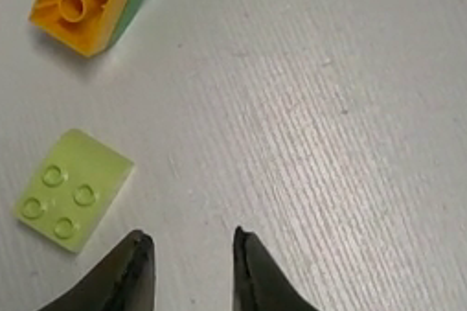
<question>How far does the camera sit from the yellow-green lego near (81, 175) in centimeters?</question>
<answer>30.8</answer>
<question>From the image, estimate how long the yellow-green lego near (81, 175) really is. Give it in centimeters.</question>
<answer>4.6</answer>
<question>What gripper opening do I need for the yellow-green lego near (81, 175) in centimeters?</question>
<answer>3.3</answer>
